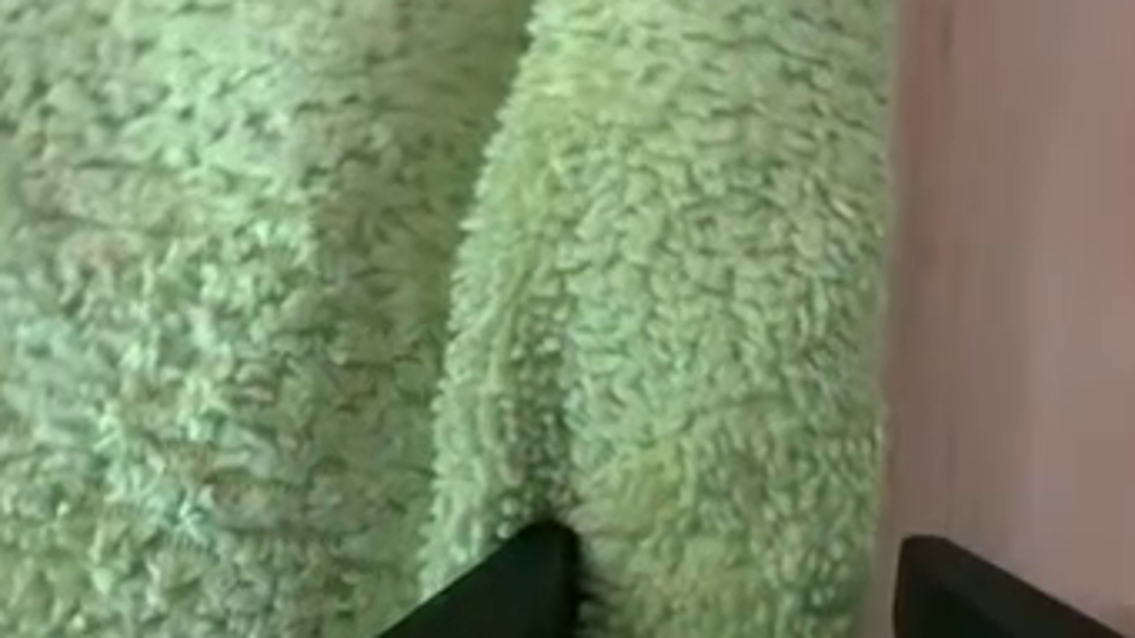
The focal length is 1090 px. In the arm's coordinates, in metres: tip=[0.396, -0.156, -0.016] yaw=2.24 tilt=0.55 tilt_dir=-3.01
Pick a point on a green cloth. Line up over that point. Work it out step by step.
Green cloth: pixel (232, 178)
Going straight down, the gripper lands at: (753, 589)
Error right in the picture ~ -0.052 m
Error up in the picture ~ 0.040 m
Picture right, in the arm's axes = (cos(yaw), sin(yaw)) = (cos(2.24), sin(2.24)) = (-0.620, 0.784)
Picture up, in the arm's axes = (-sin(yaw), cos(yaw)) = (-0.784, -0.620)
Move = error right * picture right + error up * picture up = -0.052 * (-0.620, 0.784) + 0.040 * (-0.784, -0.620) = (0.001, -0.066) m
Goal = tip + move = (0.396, -0.156) + (0.001, -0.066) = (0.397, -0.222) m
Length of the move = sqrt(0.001**2 + (-0.066)**2) = 0.066 m
Lined up before the move (within 0.02 m)? 0.066 >= 0.02, so no
